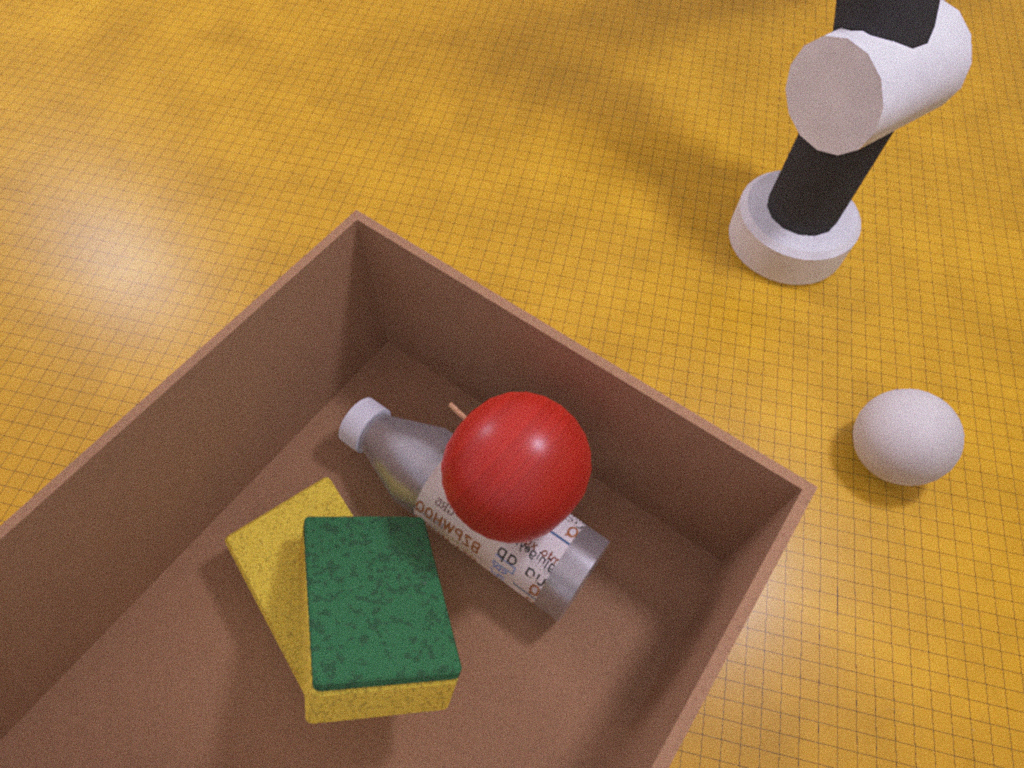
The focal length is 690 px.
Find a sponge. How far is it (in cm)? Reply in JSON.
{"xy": [373, 620], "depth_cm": 30.2}
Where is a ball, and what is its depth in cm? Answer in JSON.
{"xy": [908, 437], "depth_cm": 38.1}
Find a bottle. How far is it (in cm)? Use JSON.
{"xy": [422, 494], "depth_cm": 36.5}
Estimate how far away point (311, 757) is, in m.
0.34
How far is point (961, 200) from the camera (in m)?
0.54
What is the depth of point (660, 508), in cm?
39.2
